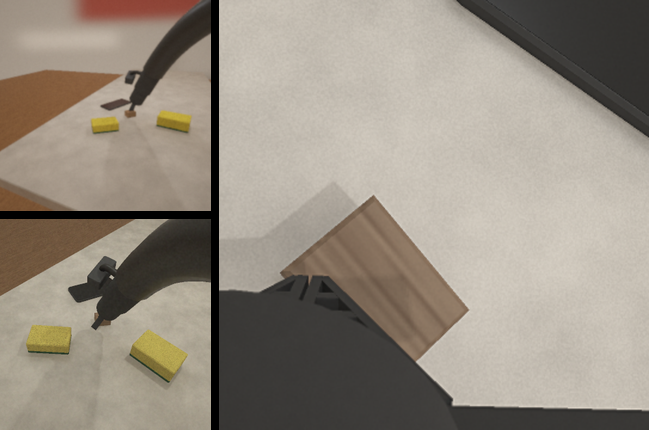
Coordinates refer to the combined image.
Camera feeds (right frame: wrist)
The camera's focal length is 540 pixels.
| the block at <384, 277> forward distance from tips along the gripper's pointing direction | 14 millimeters |
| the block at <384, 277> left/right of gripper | right |
